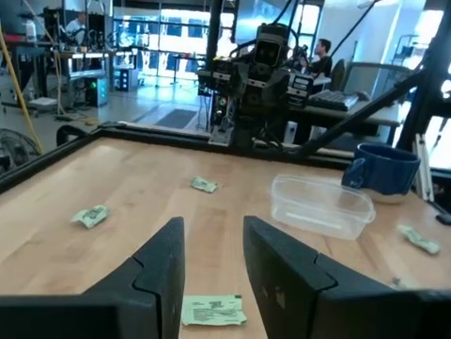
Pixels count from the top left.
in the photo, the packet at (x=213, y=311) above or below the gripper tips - below
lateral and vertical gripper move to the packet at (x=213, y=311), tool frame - 2 centimetres right and 17 centimetres down
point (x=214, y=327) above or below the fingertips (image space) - below
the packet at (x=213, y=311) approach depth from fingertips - 13 centimetres
